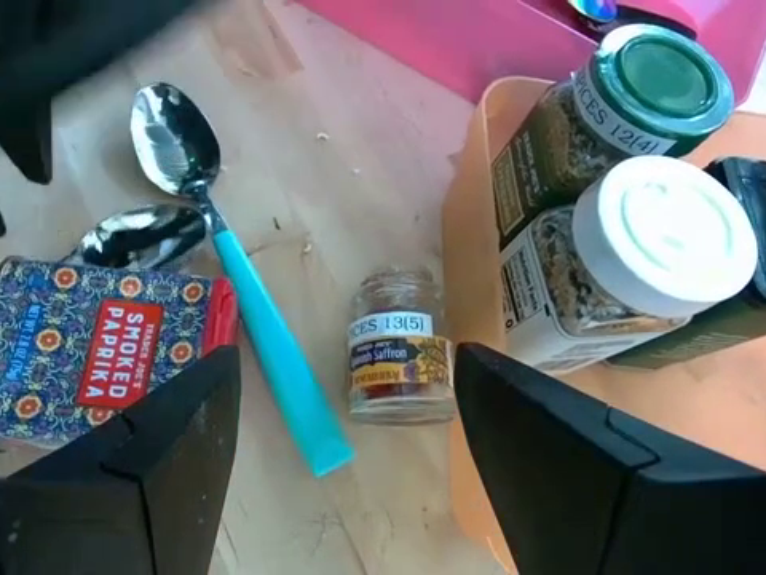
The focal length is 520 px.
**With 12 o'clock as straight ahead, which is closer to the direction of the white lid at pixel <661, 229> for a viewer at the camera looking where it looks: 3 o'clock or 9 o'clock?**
3 o'clock

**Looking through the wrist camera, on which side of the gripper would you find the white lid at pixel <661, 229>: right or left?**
Right

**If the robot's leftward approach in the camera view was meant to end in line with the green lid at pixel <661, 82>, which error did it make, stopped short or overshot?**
Overshot

